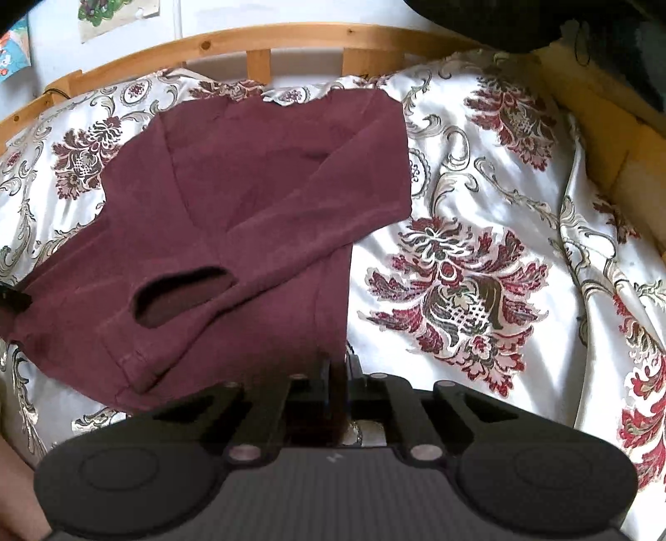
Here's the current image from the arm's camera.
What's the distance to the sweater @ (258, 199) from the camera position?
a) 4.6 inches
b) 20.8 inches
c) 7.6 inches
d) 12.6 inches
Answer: d) 12.6 inches
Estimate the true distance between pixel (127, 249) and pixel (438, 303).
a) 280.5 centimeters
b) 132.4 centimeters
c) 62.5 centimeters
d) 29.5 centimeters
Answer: d) 29.5 centimeters
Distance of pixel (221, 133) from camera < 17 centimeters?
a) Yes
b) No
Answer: b) No
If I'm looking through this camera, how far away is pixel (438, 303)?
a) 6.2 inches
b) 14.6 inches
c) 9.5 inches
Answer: c) 9.5 inches
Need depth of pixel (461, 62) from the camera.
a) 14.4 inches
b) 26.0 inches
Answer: a) 14.4 inches
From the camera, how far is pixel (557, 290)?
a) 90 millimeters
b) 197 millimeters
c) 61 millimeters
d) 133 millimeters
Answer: b) 197 millimeters
